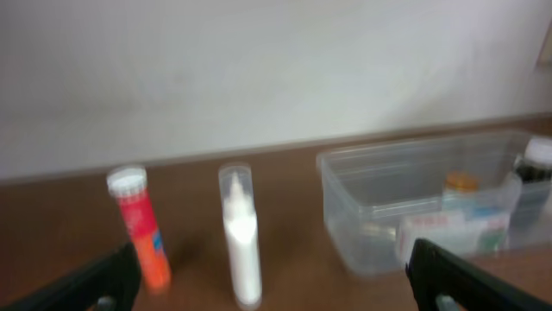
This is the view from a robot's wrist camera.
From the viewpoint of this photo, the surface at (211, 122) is 60.8 centimeters away.
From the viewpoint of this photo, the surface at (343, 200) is 28.3 centimeters away.
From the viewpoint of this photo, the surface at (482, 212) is 29.2 centimeters away.
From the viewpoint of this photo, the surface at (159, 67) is 54.2 centimeters away.
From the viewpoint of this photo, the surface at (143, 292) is 31.0 centimeters away.
